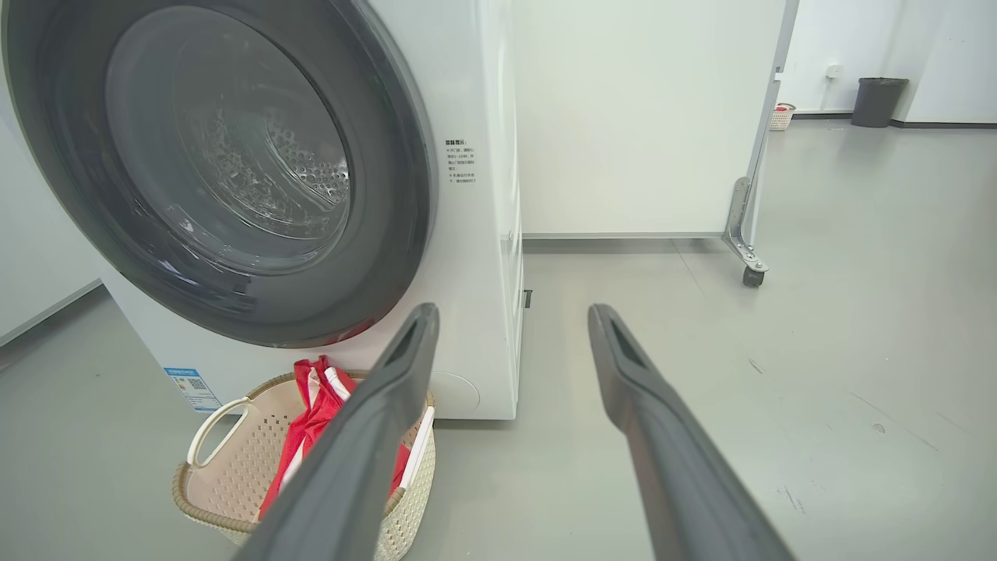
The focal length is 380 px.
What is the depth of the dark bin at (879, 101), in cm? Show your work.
True size ≈ 23.7 cm
Edges: (857, 97), (896, 105)
Size in the image = √((896 - 857)² + (105 - 97)²) = 40 px
Depth = focal length · true size / size in the image = 380 · 23.7 / 40 = 225.2 cm
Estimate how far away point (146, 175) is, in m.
0.457
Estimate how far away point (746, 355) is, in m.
0.743
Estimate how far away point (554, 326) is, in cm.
88.2
